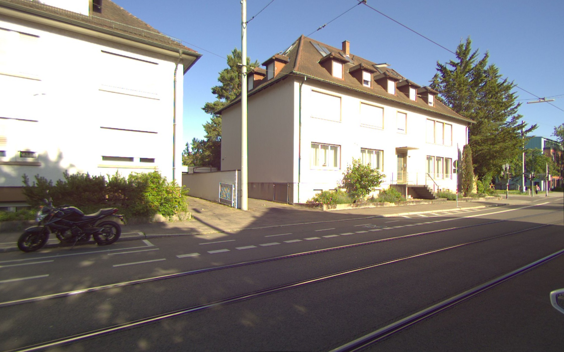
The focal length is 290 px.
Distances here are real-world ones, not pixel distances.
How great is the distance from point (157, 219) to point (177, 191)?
1.34m

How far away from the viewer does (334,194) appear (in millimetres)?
16514

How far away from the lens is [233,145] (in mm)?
23554

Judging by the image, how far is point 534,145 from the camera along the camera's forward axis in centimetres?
7402

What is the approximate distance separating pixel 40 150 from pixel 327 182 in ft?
46.7

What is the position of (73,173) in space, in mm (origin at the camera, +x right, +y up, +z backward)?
(-7460, 155, -10251)

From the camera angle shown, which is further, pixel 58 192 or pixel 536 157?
pixel 536 157

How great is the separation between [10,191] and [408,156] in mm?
24222

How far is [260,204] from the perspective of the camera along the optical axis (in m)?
15.9

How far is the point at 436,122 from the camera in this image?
26.6 meters

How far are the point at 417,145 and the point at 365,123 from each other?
22.0 ft

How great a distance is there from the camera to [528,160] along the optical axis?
63.1 metres

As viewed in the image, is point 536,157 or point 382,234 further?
point 536,157

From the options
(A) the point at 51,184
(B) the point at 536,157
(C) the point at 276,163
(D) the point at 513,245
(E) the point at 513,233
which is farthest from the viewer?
(B) the point at 536,157

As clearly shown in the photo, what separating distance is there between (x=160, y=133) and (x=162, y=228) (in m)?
5.12

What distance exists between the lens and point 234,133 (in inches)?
931

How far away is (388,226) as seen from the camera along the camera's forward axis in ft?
33.5

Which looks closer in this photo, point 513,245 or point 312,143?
point 513,245

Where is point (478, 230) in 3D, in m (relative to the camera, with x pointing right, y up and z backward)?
(6.09, -1.58, -9.04)

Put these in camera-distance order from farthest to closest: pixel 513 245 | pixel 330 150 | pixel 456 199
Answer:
pixel 456 199 → pixel 330 150 → pixel 513 245

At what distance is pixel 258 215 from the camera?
42.0ft

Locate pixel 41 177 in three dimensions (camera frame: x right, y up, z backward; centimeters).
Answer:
(-829, 2, -989)

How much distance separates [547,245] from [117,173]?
42.7ft
